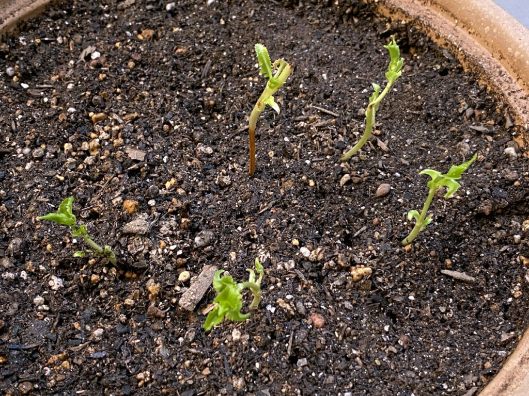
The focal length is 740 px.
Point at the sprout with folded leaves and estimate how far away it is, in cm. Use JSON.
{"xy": [266, 93], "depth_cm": 32.2}
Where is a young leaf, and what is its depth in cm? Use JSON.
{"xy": [225, 302], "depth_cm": 28.2}
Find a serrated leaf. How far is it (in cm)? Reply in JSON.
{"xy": [394, 56], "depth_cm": 33.0}
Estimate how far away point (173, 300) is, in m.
0.332
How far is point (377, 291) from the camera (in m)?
0.336
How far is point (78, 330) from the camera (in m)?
0.326
